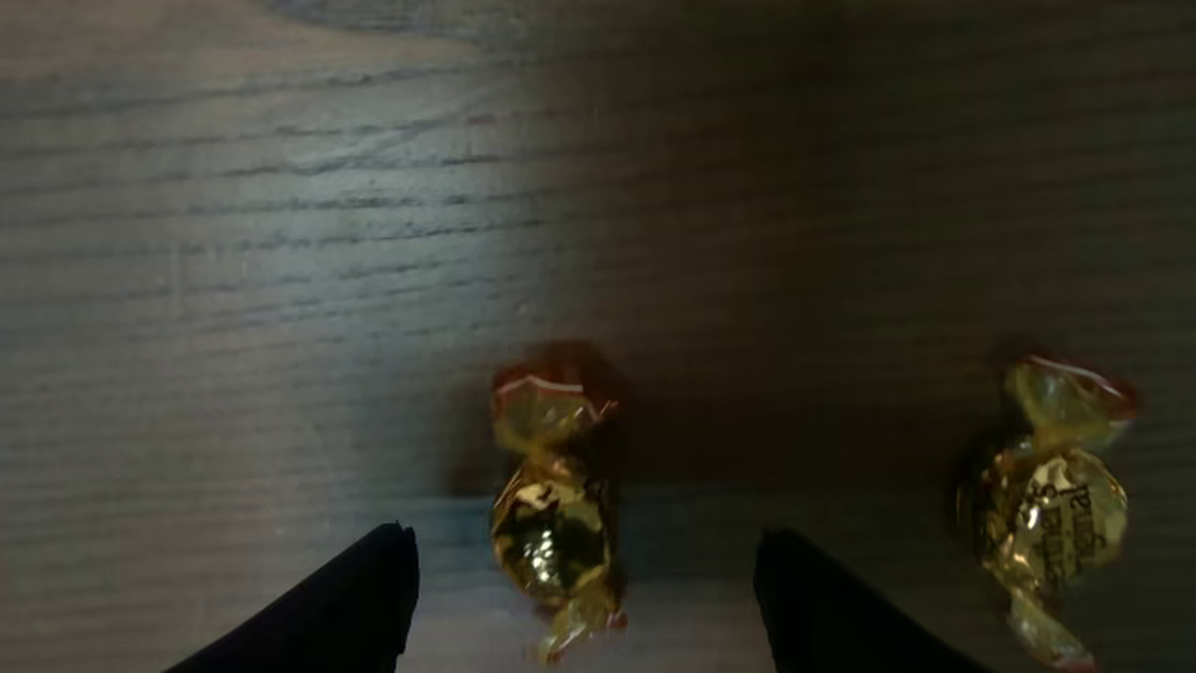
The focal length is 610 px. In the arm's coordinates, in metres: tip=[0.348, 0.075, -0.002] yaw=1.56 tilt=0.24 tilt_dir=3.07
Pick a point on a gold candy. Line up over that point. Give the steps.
Gold candy: at (552, 533)
Going straight down, the gripper lands at: (596, 530)
Offset right in the picture ≈ -0.007 m
Offset up in the picture ≈ 0.002 m
Picture right, in the arm's axes = (cos(yaw), sin(yaw)) = (cos(1.56), sin(1.56)) = (0.011, 1.000)
Picture up, in the arm's axes = (-sin(yaw), cos(yaw)) = (-1.000, 0.011)
Move = offset right × picture right + offset up × picture up = -0.007 × (0.011, 1.000) + 0.002 × (-1.000, 0.011) = (-0.002, -0.007) m
Goal = tip + move = (0.348, 0.075) + (-0.002, -0.007) = (0.346, 0.068) m
Length of the move = √((-0.002)² + (-0.007)²) = 0.007 m
Already lined up (within 0.02 m)? 0.007 < 0.02, so yes
